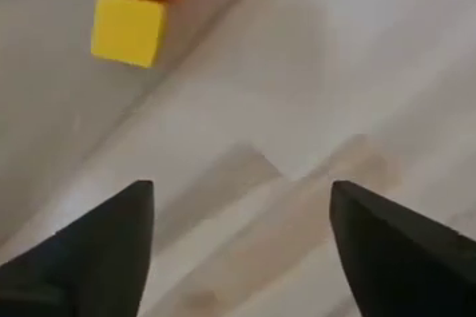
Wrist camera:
Q: If someone looks at a mirrored copy of this photo, which side, left or right, should they search for the yellow cube at (130, 16)?
(a) left (b) right
A: (b) right
Q: Should the camera swing left or right to carry the yellow cube at (130, 16) away from the centre of the view?
(a) right (b) left
A: (a) right
